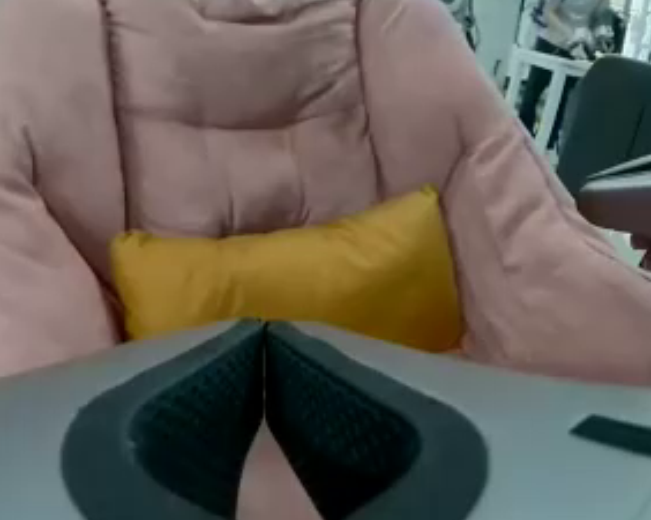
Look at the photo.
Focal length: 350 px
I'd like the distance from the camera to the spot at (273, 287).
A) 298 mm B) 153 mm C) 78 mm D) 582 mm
A
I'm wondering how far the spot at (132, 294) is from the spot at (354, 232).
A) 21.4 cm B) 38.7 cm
A
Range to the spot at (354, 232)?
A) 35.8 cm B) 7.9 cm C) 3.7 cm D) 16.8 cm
A
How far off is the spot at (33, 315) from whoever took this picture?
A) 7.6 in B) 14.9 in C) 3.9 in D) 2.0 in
A
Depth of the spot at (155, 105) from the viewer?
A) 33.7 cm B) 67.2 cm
A
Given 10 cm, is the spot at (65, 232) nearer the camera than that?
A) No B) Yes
A
